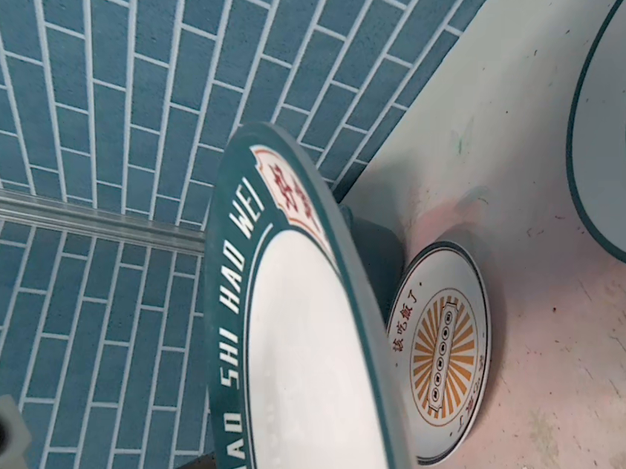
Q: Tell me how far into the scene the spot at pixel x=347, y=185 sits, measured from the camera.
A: 815mm
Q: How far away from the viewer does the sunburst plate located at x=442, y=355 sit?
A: 423mm
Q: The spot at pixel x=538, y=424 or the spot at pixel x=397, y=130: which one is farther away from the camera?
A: the spot at pixel x=397, y=130
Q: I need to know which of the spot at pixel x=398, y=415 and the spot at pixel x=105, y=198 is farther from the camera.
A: the spot at pixel x=105, y=198
